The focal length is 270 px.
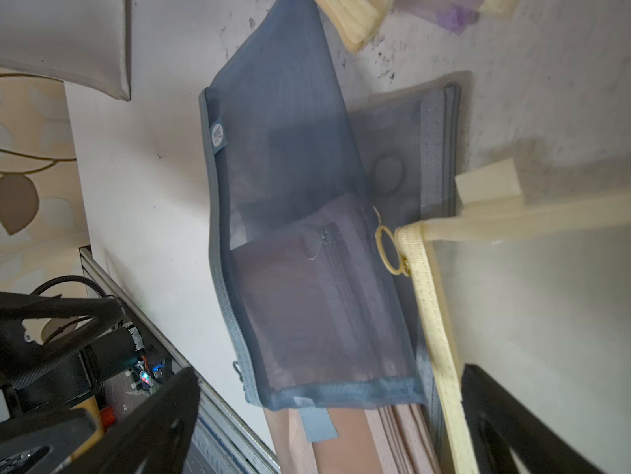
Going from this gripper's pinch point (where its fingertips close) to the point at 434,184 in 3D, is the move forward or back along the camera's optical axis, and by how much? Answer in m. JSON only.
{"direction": "forward", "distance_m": 0.040}

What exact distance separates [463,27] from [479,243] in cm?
9.3

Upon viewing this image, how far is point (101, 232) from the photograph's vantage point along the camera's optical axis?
524 mm

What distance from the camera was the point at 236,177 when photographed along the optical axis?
0.702 feet

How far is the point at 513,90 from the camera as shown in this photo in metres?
0.110

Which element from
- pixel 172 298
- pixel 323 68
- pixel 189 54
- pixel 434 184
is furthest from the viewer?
pixel 172 298

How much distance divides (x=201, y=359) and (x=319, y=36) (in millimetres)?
369

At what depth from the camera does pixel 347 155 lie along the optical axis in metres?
0.159

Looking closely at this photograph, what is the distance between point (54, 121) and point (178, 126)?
480 millimetres

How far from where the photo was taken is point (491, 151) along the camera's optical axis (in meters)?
0.119

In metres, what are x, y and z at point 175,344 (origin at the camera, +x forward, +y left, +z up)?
(0.411, 0.211, -0.151)

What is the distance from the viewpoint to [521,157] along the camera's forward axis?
113 millimetres

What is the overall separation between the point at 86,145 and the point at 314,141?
20.37 inches

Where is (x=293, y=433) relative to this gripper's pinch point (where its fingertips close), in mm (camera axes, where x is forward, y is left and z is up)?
(131, 22, -105)

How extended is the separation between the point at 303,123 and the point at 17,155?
2.191 feet

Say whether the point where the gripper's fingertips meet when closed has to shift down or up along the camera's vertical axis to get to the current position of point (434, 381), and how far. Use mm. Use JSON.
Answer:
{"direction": "down", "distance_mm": 29}

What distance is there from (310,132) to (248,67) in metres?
0.071

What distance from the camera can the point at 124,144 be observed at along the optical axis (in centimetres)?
37.5

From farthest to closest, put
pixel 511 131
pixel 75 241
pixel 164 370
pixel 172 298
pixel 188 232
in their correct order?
pixel 75 241 → pixel 164 370 → pixel 172 298 → pixel 188 232 → pixel 511 131

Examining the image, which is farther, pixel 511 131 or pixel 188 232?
pixel 188 232

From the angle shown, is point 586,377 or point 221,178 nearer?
point 586,377

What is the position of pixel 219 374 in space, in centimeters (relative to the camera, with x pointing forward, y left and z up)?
(33.7, 11.9, -15.9)

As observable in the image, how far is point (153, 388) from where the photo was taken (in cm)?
44.5

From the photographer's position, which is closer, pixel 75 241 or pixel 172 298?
pixel 172 298

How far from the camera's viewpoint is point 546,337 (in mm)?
122

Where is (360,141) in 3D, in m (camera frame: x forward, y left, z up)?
(0.154, -0.027, 0.052)

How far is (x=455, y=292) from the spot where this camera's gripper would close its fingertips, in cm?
8.8
